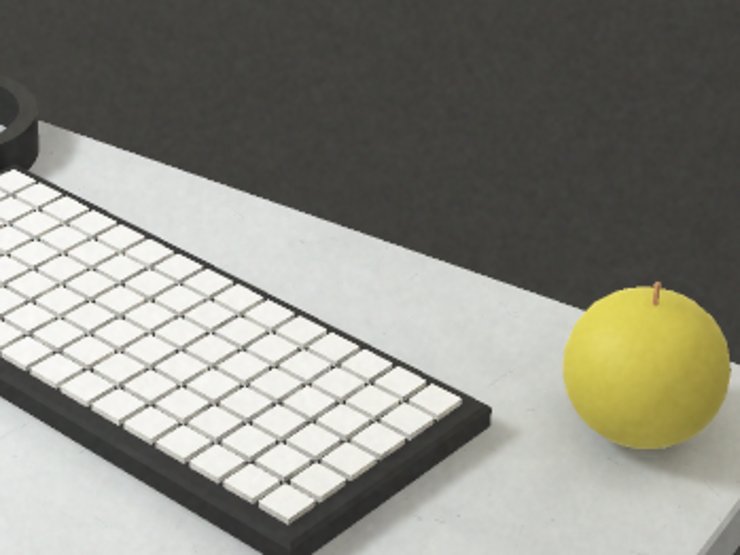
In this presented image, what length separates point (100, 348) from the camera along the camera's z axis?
0.942 metres

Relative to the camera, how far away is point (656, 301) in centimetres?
90.2

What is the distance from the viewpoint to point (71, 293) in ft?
3.208

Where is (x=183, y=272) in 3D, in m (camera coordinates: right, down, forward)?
(-0.086, -0.002, 0.997)

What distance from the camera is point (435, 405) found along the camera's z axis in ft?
3.010

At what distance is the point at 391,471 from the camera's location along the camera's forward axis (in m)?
0.883

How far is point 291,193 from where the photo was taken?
9.385ft

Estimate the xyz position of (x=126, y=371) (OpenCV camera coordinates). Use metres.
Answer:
(-0.105, 0.041, 0.928)

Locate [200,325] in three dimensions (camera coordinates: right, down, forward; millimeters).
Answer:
(-76, 21, 963)

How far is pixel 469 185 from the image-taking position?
114.16 inches

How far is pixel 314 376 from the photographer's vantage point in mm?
933

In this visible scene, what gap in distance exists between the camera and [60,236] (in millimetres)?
1019
